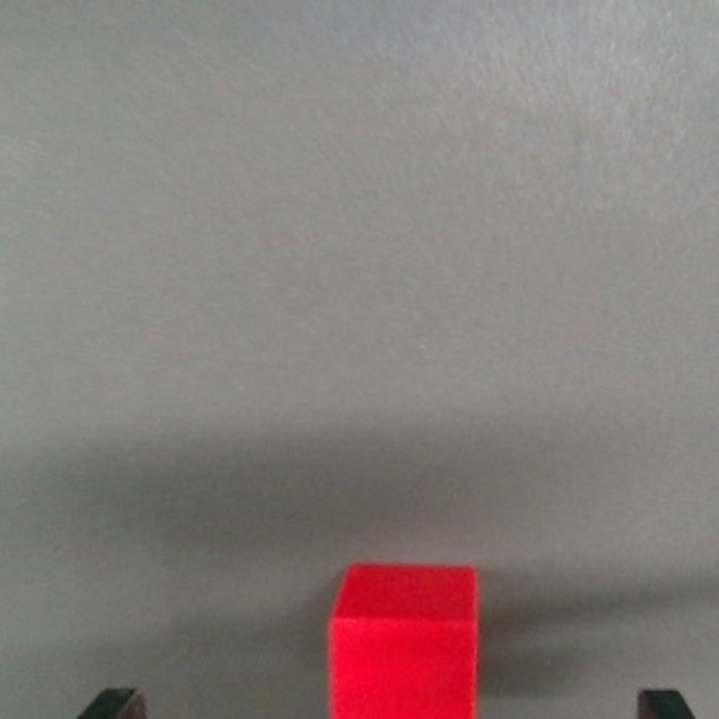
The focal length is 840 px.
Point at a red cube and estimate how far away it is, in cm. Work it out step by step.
Location: (403, 655)
Endpoints: (328, 658), (477, 658)
Size in pixels = 477 − 328 = 149 px
True size ≈ 3.5 cm
Depth = focal length × true size ÷ size in pixels = 840 × 3.5 ÷ 149 = 19.7 cm
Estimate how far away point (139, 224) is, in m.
0.210
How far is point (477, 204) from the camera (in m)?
0.207
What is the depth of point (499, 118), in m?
0.203
